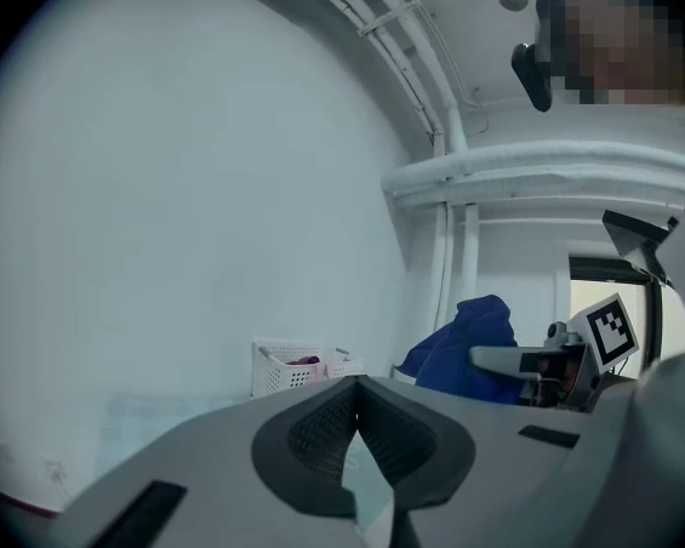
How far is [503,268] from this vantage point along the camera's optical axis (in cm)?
91.4

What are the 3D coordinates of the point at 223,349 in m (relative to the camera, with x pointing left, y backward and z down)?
(0.404, -0.533, 0.248)

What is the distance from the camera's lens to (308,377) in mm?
478

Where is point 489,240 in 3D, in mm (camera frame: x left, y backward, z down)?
(-984, -1019, -242)

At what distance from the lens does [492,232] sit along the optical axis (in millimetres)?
1015

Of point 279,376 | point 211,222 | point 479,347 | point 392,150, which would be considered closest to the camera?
point 479,347

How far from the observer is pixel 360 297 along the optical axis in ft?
3.32

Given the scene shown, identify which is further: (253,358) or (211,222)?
(253,358)

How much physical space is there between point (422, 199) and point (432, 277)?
53.1 cm

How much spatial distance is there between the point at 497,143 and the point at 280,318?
1.80 m

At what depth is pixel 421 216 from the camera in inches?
53.83

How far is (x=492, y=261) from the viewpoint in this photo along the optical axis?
0.97 m

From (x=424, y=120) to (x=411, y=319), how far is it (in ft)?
5.16

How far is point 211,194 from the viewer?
507 millimetres

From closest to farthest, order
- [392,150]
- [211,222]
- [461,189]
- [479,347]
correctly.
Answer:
[479,347] < [211,222] < [461,189] < [392,150]

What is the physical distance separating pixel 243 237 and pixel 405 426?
673 millimetres

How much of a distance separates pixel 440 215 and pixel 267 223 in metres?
1.05

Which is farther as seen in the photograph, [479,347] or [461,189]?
[461,189]

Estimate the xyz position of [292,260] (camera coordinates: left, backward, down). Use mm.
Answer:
(199, -724, -57)

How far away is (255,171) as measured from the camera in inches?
23.69

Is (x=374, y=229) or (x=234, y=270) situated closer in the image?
(x=234, y=270)

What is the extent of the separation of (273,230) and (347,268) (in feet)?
1.35

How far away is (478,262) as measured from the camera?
103.5cm
